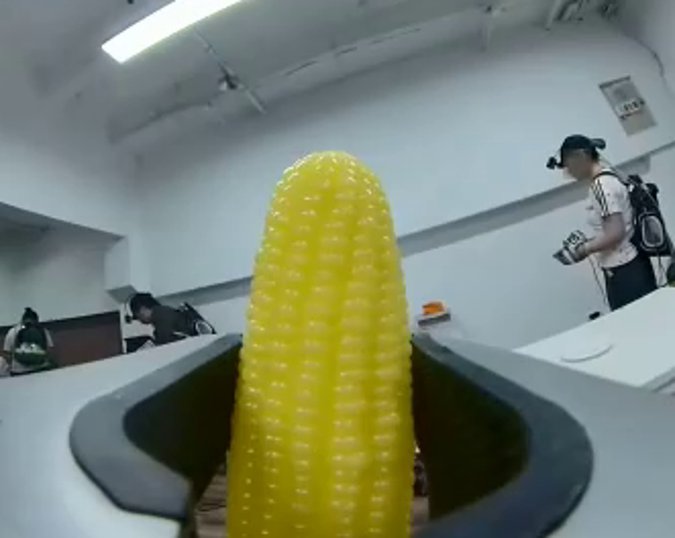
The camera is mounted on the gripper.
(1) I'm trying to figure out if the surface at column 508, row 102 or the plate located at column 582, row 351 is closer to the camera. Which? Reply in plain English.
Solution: Between the surface at column 508, row 102 and the plate located at column 582, row 351, the lens is nearest to the plate located at column 582, row 351.
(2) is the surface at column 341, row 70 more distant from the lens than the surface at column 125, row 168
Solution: nope
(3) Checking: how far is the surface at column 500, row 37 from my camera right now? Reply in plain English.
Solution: The surface at column 500, row 37 appears at a camera distance of 7.2 ft.
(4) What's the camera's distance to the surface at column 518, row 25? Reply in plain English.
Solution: The estimated depth of the surface at column 518, row 25 from the camera is 7.1 ft.
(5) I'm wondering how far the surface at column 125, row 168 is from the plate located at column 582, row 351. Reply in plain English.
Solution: The estimated distance from the surface at column 125, row 168 to the plate located at column 582, row 351 is 13.0 ft.
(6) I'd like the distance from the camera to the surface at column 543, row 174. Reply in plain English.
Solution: The depth of the surface at column 543, row 174 is 7.1 ft.
